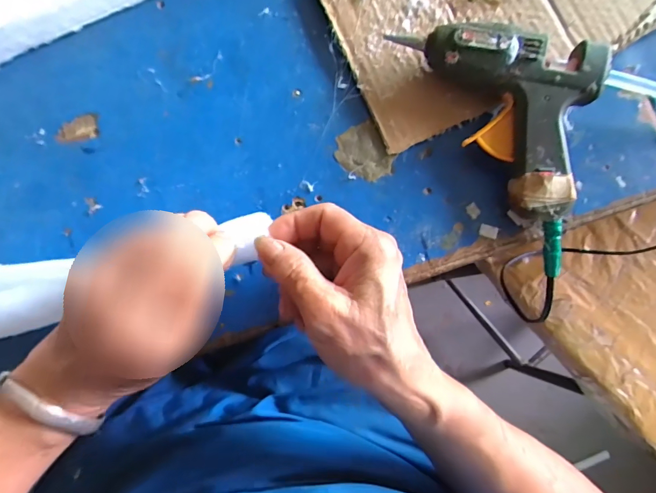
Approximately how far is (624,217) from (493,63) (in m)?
0.365

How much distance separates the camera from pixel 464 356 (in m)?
0.917

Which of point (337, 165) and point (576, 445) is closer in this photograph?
point (337, 165)

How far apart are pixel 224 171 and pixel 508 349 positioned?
0.771 metres

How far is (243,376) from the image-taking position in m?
0.331

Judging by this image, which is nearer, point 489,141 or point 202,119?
point 489,141

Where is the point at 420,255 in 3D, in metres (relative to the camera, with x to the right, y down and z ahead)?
(0.062, 0.006, 0.270)

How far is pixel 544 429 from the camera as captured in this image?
891mm

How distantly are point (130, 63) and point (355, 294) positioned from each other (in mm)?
243

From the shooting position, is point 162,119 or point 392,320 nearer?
point 392,320

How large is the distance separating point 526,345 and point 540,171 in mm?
680

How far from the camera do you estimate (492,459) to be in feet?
0.717

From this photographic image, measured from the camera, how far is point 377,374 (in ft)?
0.630

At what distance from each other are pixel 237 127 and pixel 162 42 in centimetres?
8.9

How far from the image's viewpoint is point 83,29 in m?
0.296

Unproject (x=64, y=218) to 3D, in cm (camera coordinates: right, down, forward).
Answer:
(-18.4, -1.9, 27.9)

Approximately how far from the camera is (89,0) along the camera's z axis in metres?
0.281

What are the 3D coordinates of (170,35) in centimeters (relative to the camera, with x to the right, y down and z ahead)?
(-11.6, -15.5, 29.5)

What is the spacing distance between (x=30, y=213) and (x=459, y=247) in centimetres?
29.8

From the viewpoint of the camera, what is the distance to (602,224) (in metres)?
0.491

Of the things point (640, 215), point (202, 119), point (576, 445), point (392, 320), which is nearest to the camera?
point (392, 320)

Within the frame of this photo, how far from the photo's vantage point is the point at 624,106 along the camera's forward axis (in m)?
0.278

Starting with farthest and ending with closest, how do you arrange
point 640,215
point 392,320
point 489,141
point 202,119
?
point 640,215 → point 202,119 → point 489,141 → point 392,320
